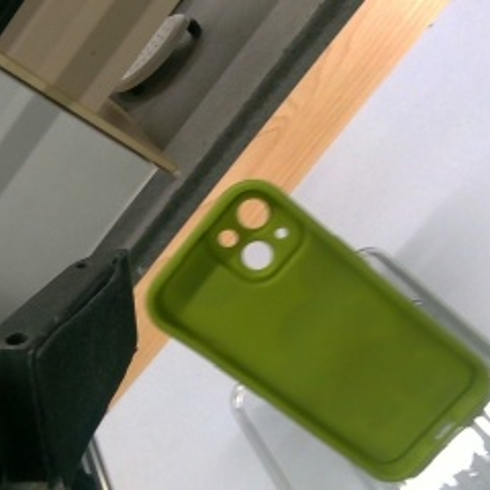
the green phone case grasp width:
7.5 cm
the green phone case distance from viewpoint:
19.9 cm
